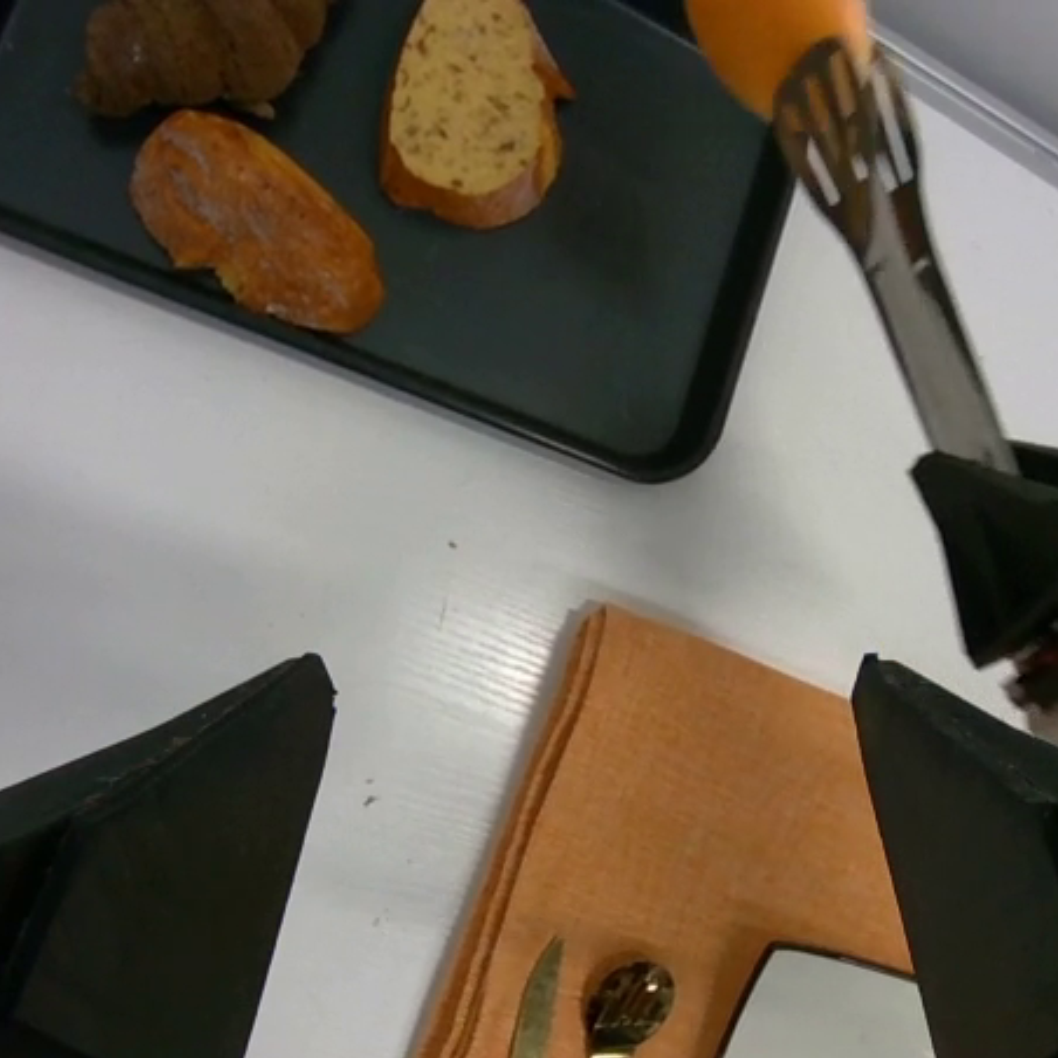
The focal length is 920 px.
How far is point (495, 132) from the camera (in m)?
0.398
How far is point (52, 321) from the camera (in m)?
0.356
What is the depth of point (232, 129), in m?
0.356
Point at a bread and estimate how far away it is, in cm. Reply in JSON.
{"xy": [218, 197], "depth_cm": 35.5}
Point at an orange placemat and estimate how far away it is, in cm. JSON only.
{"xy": [694, 829], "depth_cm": 42.6}
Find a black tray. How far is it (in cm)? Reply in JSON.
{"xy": [588, 326], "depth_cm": 43.4}
